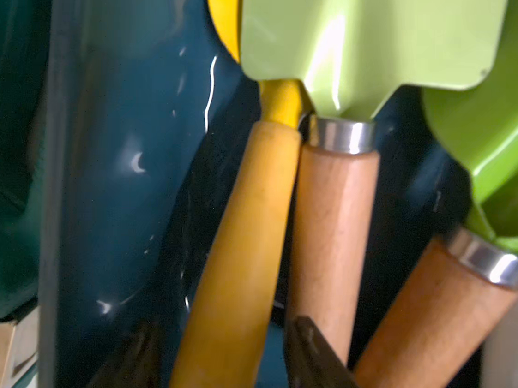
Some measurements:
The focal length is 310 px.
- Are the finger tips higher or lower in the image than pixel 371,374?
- Higher
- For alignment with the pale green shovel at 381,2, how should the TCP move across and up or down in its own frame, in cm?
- Right by 4 centimetres / up by 9 centimetres
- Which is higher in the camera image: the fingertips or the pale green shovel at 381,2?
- The pale green shovel at 381,2
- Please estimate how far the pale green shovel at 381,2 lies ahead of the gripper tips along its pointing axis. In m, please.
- 0.03 metres
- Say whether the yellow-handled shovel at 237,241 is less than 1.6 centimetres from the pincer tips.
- No
